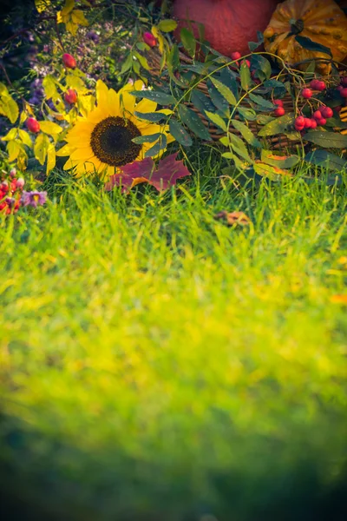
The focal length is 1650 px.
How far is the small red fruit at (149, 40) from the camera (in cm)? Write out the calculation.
Edge pixels: (144, 32), (155, 46)
Physical size ≈ 2.4 cm
Size in pixels = sqrt((155 - 144)^2 + (46 - 32)^2) = 18 px
Distance from the camera = focal length * physical size / size in pixels = 1650 * 2.4 / 18 = 220.0 cm
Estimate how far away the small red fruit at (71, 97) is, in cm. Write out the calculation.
Edge pixels: (70, 89), (70, 105)
Physical size ≈ 2.1 cm
Size in pixels = 105 - 89 = 16 px
Distance from the camera = focal length * physical size / size in pixels = 1650 * 2.1 / 16 = 216.6 cm
